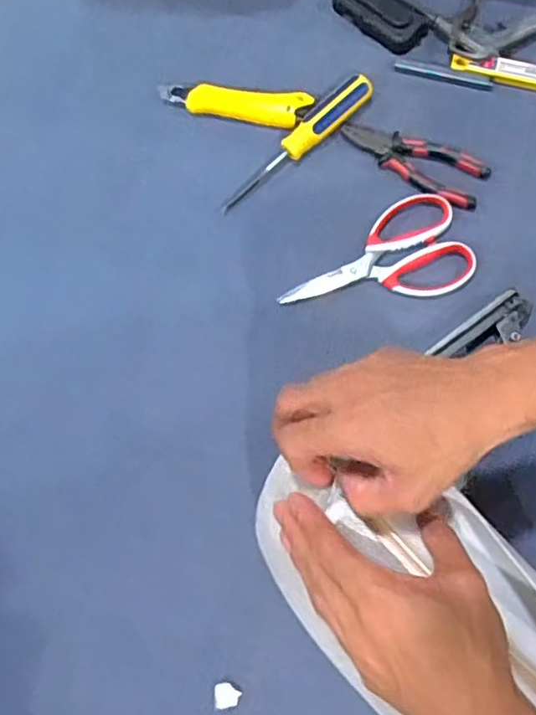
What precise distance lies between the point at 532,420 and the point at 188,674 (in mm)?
384

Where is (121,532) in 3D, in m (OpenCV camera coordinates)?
(-0.125, 0.153, 0.588)

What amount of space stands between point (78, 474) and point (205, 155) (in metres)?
0.339

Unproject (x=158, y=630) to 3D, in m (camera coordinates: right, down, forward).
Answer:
(-0.087, 0.228, 0.562)

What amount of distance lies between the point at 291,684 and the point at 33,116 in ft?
2.104

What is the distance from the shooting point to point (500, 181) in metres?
0.592

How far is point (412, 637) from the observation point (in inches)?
12.53

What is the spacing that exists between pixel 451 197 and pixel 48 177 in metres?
0.427

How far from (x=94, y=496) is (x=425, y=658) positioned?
1.213ft

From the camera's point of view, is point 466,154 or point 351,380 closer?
point 351,380

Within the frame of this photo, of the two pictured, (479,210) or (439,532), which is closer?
(439,532)

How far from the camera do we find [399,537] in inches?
15.08

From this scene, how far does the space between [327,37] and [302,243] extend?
0.242 metres

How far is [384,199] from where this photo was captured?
0.606 metres

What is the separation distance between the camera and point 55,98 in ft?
2.375

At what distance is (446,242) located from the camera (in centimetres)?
58.3

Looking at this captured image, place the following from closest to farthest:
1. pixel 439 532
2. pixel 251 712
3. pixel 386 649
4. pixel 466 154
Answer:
pixel 386 649 < pixel 439 532 < pixel 251 712 < pixel 466 154

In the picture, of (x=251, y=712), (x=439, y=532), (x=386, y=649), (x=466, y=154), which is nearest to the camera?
(x=386, y=649)

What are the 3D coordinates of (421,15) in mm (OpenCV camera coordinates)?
(168, -375, 629)

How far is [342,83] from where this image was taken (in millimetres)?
641

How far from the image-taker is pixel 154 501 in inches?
23.23

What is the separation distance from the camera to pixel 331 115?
0.617m
